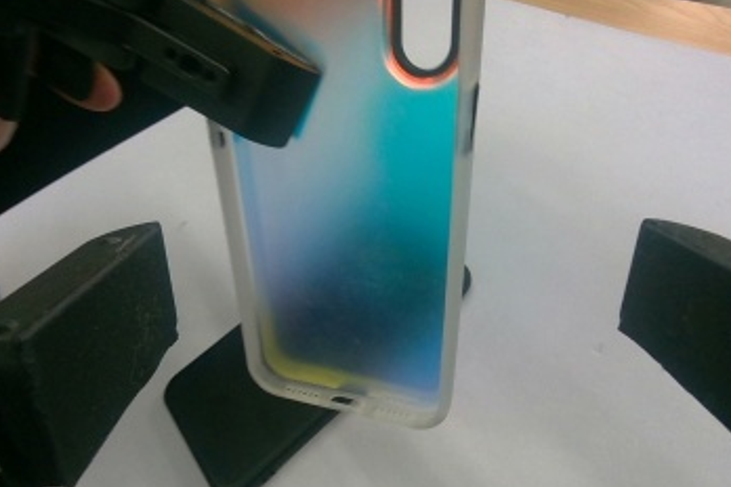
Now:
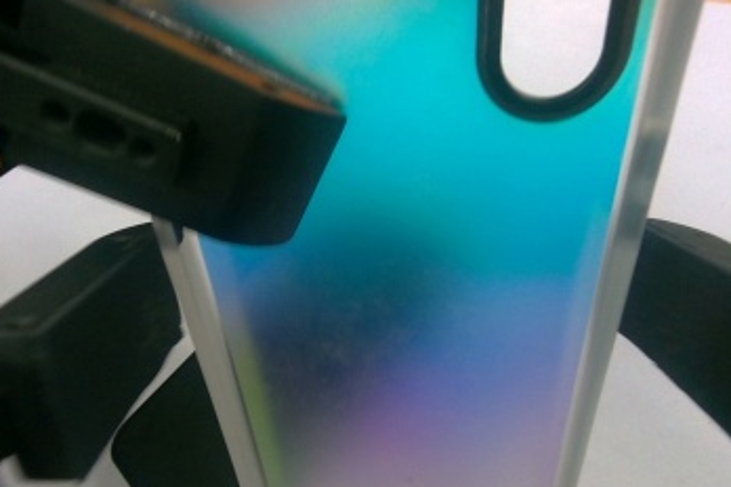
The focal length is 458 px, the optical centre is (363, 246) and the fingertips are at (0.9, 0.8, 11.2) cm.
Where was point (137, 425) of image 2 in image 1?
[184, 377]
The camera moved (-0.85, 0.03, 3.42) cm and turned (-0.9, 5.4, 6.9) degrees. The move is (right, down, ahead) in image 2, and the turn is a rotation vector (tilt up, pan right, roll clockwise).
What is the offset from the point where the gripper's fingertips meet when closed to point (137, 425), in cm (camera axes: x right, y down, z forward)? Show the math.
Match in image 1: (184, 377)
Lens distortion: small
With the camera's turn undone = (184, 377) rotated by (0.9, -5.4, -6.9) degrees = (151, 398)
Disparity in y = 398 - 425 = -27 px
Pixels from centre = 398 - 246 = 152 px
Depth = (focal length * move down - pixels from centre * move ahead) / disparity = (458 * 0.03 - 152 * 3.42) / (-27) = (13.74 - 519.84) / (-27) = -506.1 / (-27) = 18.7 cm
Right of the camera = (x - centre x) * depth / focal length = (137 - 363) * 18.7 / 458 = -9.2 cm
Down from the camera = (y - centre y) * depth / focal length = (425 - 246) * 18.7 / 458 = 7.3 cm
From the fingertips = (right, down, depth) - fingertips = (-9.2, 7.3, 18.7) - (0.9, 0.8, 11.2) = (-10.1, 6.5, 7.5) cm
Between the fingers? no
